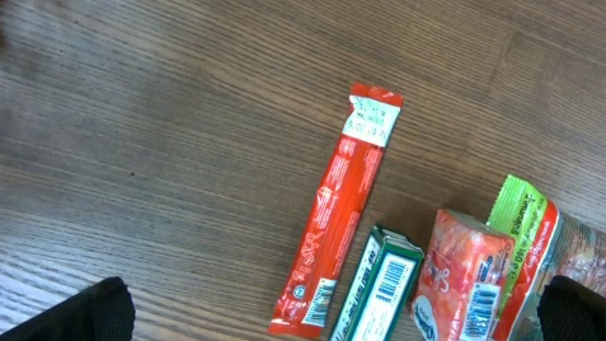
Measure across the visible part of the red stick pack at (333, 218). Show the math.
True size ≈ 15.3 cm
Endpoints: (293, 333), (379, 88)
Apparent size = √((379 − 293)² + (333 − 88)²) = 260 px
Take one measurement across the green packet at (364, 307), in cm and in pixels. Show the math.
True size ≈ 3.3 cm
Endpoints: (344, 299), (396, 320)
Apparent size = √((396 − 344)² + (320 − 299)²) = 56 px
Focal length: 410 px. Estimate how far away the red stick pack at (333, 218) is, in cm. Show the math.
Depth = focal length × true size / apparent size = 410 × 15.3 / 260 = 24.1 cm
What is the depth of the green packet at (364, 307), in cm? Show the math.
Depth = focal length × true size / apparent size = 410 × 3.3 / 56 = 24.2 cm
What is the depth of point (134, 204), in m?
0.227
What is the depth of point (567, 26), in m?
0.262
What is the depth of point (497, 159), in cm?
26.4
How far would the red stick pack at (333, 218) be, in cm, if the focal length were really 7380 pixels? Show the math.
Depth = focal length × true size / apparent size = 7380 × 15.3 / 260 = 434.3 cm
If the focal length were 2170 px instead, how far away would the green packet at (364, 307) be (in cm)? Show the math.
Depth = focal length × true size / apparent size = 2170 × 3.3 / 56 = 127.9 cm
